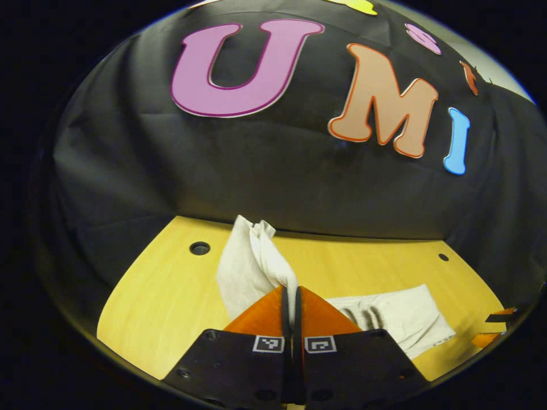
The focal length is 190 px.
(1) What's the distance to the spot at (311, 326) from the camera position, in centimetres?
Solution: 7.7 cm
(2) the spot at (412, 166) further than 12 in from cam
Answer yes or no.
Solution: Yes
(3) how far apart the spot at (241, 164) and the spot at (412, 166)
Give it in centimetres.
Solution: 45.8 cm
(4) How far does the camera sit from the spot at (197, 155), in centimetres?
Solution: 39.1 cm
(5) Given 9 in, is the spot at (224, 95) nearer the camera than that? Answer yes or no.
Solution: No
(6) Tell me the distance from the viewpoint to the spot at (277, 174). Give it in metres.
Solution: 0.423 m
